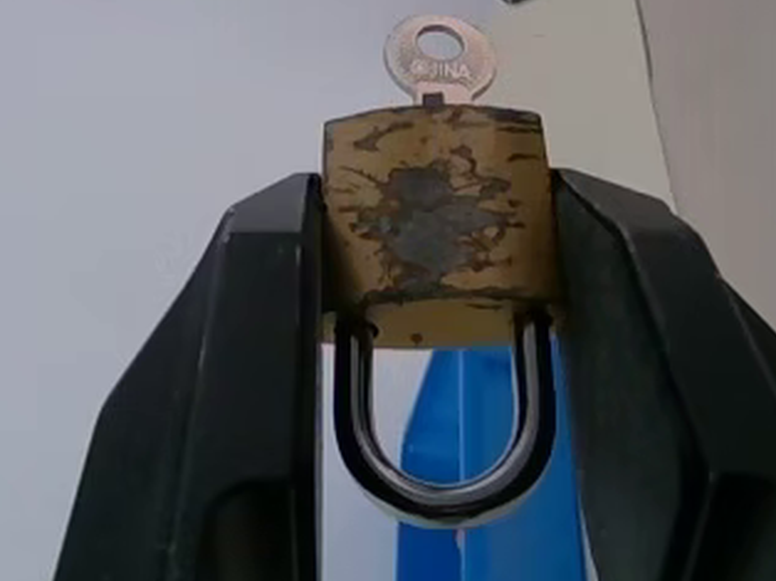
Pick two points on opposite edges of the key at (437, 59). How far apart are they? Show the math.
True size ~ 1.3 cm
Endpoints: (386, 59), (495, 59)
Size in the image = 495 - 386 = 109 px
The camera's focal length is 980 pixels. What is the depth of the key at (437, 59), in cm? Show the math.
Distance = focal length * true size / size in the image = 980 * 1.3 / 109 = 11.7 cm
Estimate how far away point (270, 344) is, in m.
0.069
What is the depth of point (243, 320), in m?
0.072
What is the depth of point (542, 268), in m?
0.093
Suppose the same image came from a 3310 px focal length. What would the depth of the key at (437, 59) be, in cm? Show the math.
Distance = focal length * true size / size in the image = 3310 * 1.3 / 109 = 39.5 cm
